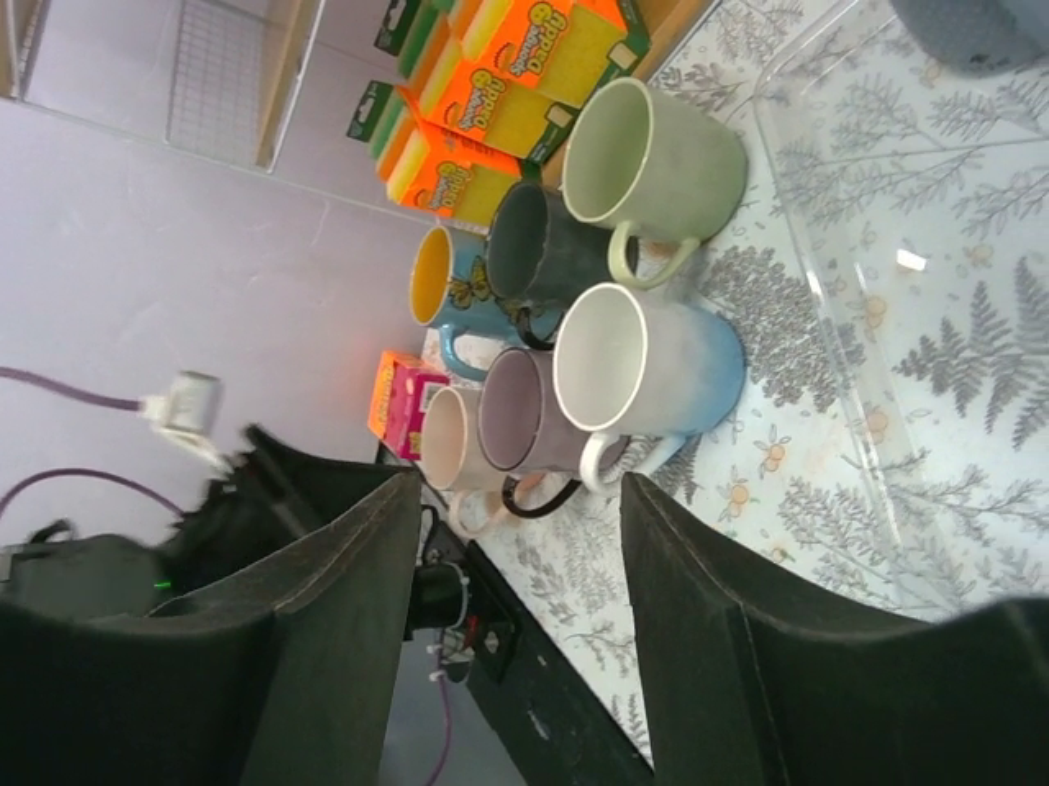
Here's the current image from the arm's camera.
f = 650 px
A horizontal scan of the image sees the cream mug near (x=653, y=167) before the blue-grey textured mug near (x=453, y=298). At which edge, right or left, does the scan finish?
left

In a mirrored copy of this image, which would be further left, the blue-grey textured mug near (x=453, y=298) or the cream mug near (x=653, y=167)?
the cream mug

